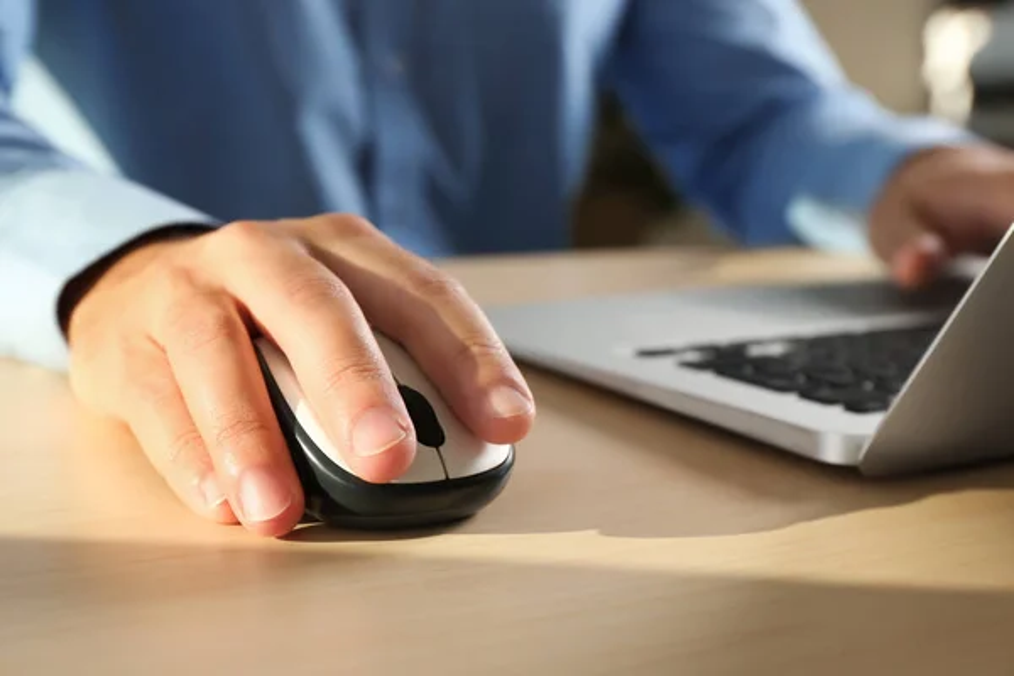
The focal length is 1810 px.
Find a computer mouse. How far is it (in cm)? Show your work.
Location: (421, 485)
Edges: (276, 414), (499, 492)
Size in the image = √((499 - 276)² + (492 - 414)²) = 236 px
Physical size ≈ 6.7 cm
Distance from the camera = focal length × physical size / size in the image = 1810 × 6.7 / 236 = 51.4 cm
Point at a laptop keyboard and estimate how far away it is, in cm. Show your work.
Location: (818, 364)
Edges: (639, 354), (916, 364)
Size in the image = √((916 - 639)² + (364 - 354)²) = 277 px
Physical size ≈ 9.7 cm
Distance from the camera = focal length × physical size / size in the image = 1810 × 9.7 / 277 = 63.4 cm
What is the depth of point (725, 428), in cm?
59.1
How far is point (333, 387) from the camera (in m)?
0.51
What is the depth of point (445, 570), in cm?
48.8
